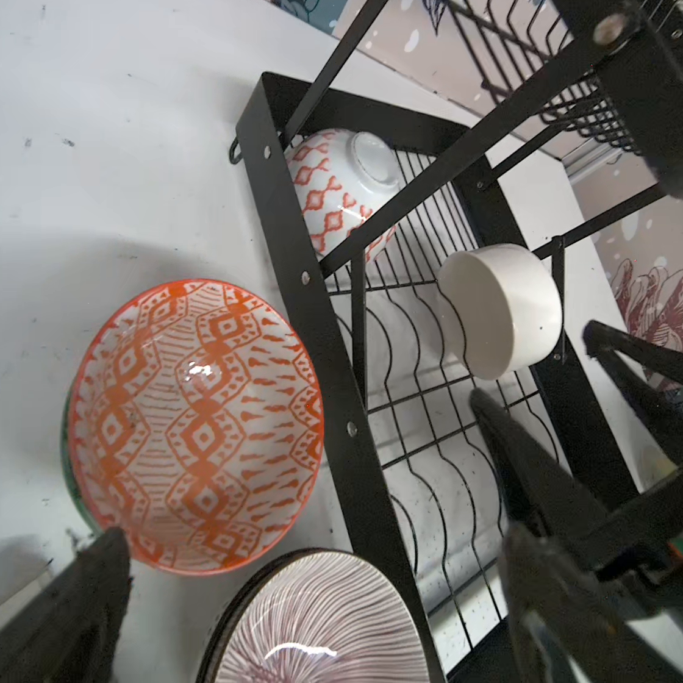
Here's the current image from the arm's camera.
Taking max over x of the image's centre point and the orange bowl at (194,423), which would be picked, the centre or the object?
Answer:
The centre
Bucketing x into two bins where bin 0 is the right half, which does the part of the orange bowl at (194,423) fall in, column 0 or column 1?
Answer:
Column 1
